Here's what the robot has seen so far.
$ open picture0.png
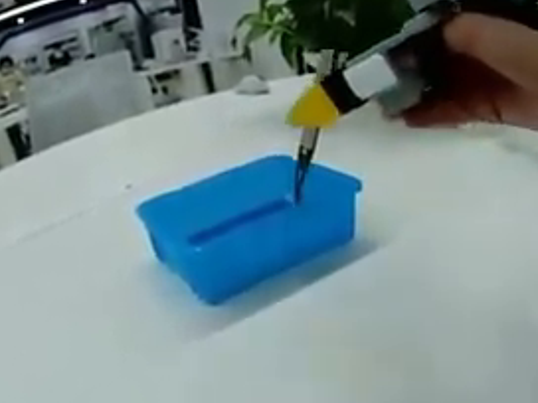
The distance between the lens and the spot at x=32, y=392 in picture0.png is 242 mm.
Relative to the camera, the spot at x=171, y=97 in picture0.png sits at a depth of 3668 mm.
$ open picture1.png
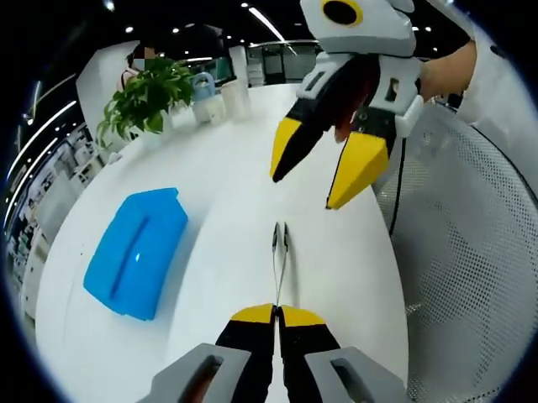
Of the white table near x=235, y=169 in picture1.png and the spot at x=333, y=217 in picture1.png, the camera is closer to the spot at x=333, y=217 in picture1.png.
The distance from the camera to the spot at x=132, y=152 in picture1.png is 549 mm.
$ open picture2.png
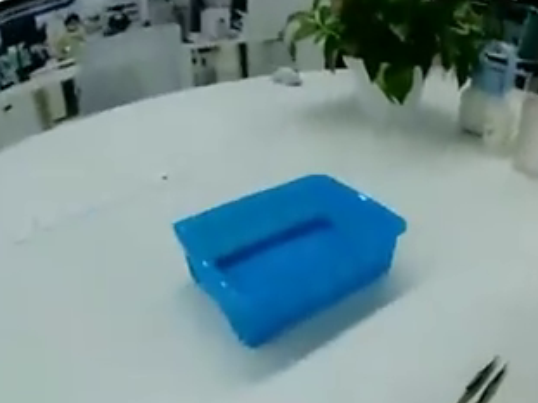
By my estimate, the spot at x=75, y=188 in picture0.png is 627 mm from the camera.
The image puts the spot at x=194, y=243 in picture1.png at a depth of 208 mm.
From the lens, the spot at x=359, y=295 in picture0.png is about 306 mm away.
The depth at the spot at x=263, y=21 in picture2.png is 2974 mm.
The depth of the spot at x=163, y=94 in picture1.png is 362 mm.
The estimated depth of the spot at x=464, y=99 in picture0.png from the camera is 241 mm.
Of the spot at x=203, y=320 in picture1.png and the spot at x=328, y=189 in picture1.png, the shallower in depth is the spot at x=203, y=320 in picture1.png.
